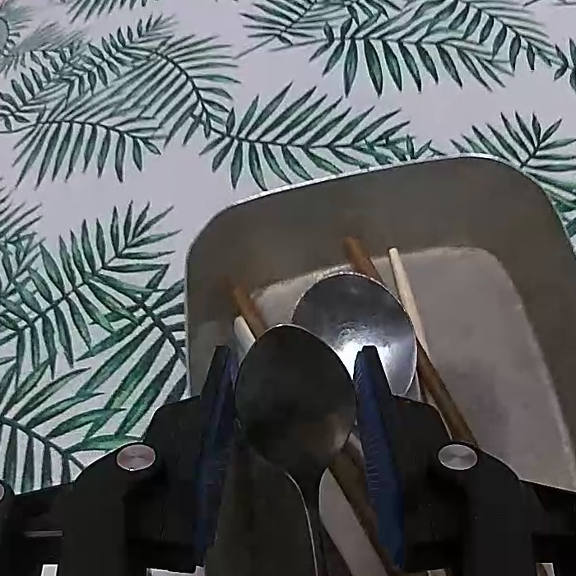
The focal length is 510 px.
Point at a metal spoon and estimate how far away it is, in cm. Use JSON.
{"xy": [346, 308], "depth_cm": 16.6}
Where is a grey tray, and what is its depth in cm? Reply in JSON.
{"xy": [520, 342], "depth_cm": 17.9}
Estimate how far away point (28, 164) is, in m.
0.293
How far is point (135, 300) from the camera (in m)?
0.221
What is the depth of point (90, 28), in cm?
38.9
